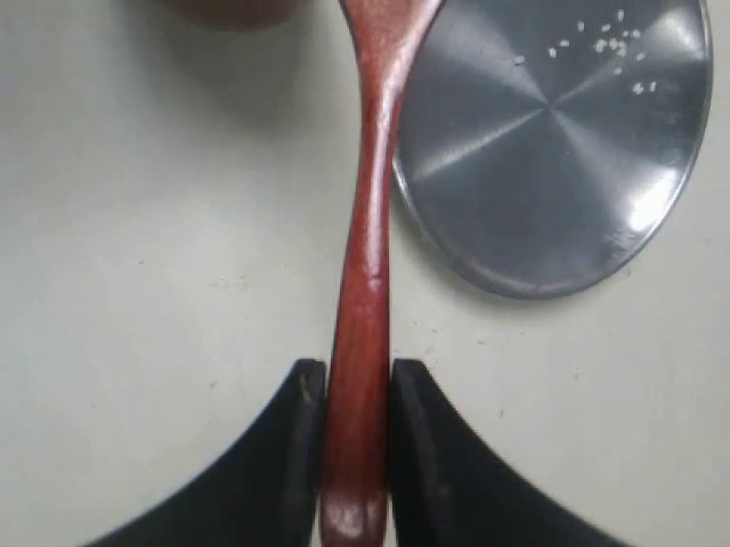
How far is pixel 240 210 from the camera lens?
241 millimetres

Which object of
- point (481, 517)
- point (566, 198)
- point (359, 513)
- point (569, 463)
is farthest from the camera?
point (569, 463)

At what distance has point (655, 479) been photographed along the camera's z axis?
0.419 metres

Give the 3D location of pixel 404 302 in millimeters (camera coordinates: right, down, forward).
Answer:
(21, 27, 288)

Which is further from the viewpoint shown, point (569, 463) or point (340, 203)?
point (569, 463)

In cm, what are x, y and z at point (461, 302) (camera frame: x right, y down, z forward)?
(5.3, 2.8, 30.4)

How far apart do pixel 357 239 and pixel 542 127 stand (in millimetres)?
210

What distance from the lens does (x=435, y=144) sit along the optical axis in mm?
268

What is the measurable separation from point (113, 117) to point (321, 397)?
16.2 cm

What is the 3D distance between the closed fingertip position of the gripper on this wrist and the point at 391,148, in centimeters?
5.6

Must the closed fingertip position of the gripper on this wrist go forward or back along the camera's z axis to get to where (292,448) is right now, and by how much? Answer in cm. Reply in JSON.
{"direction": "back", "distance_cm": 3.9}

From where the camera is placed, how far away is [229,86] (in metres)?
0.228

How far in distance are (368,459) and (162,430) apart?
6.95 inches

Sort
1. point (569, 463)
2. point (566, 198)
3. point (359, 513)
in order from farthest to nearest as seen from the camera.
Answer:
point (569, 463) → point (566, 198) → point (359, 513)

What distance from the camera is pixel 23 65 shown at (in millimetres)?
198

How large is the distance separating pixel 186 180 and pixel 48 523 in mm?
155

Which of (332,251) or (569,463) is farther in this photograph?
(569,463)

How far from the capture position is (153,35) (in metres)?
0.212

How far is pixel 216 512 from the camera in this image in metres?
0.065

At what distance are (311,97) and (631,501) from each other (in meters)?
0.372

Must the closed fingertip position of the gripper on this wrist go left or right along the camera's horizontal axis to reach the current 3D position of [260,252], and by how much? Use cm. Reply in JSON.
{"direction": "left", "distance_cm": 4.5}

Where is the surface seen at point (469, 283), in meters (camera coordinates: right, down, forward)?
(0.057, 0.018, 0.303)

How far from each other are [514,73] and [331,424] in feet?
0.747

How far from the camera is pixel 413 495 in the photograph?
8.3 cm

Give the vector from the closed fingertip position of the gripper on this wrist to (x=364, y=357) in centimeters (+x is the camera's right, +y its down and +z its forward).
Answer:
(0.1, -1.1, -1.3)

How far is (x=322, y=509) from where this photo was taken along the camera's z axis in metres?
0.100
